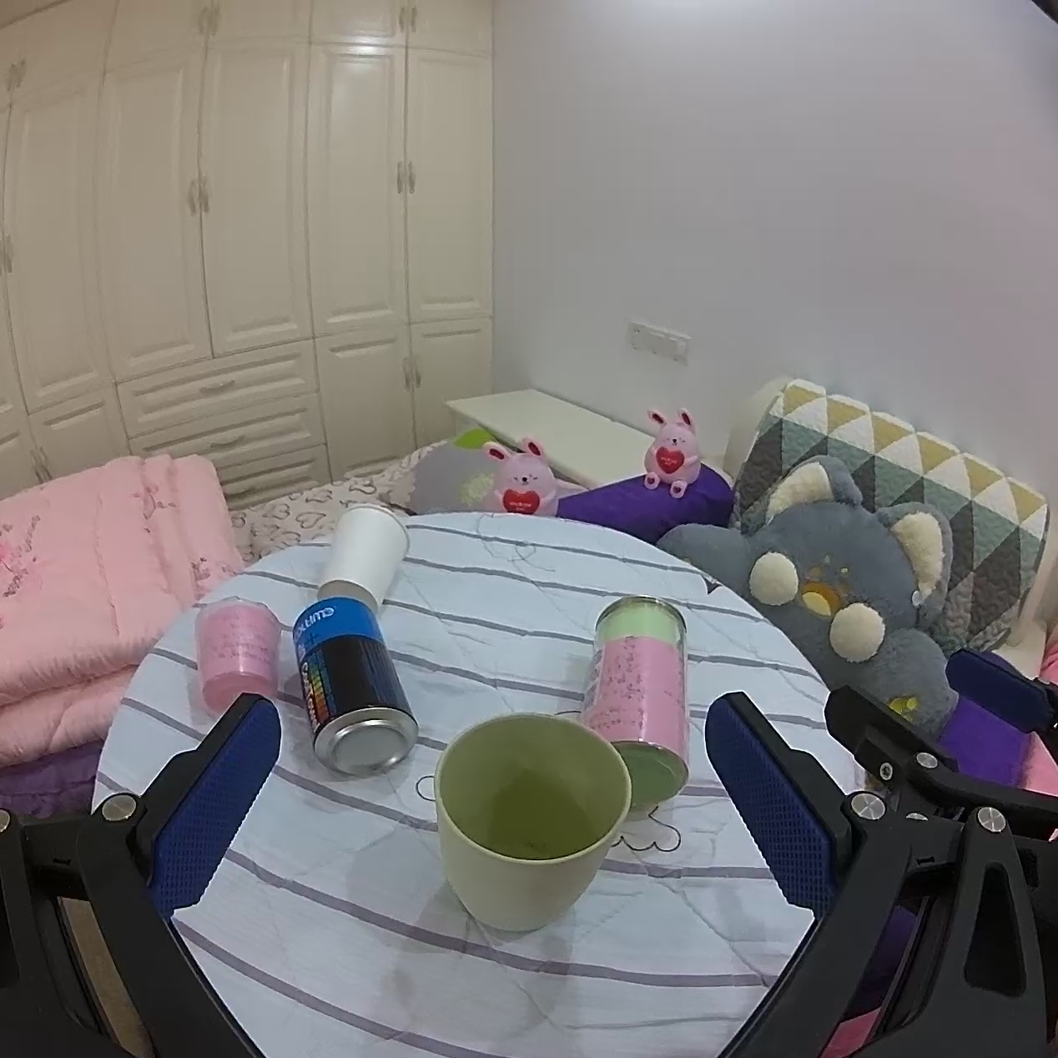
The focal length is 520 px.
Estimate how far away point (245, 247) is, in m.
1.456
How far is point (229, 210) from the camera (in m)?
1.351
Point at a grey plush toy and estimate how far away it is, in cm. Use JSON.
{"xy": [845, 577], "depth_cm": 68.4}
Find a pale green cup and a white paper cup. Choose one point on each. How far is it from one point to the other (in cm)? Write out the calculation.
Pale green cup: at (531, 793), depth ≈ 23.8 cm
White paper cup: at (368, 547), depth ≈ 42.2 cm
Difference in the image plane ≈ 17.4 cm
Depth difference = 42.2 - 23.8 = 18.4 cm
Total distance = √(difference in the image plane² + depth difference²) = √(17.4² + 18.4²) = 25.3 cm
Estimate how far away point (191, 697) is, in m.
0.335
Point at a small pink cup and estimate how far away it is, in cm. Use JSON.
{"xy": [234, 631], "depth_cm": 32.4}
